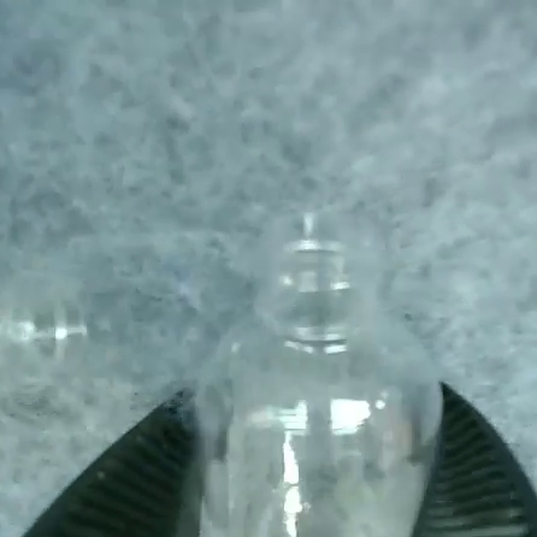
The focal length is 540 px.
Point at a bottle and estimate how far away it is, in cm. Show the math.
Position in the image: (336, 456)
Opposite edges: (198, 394), (441, 394)
Size in pixels = 441 − 198 = 243 px
Real size ≈ 5.0 cm
Depth = focal length × real size ÷ size in pixels = 540 × 5.0 ÷ 243 = 11.1 cm
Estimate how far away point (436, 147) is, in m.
0.09
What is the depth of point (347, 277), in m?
0.10
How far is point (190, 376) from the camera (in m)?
0.12
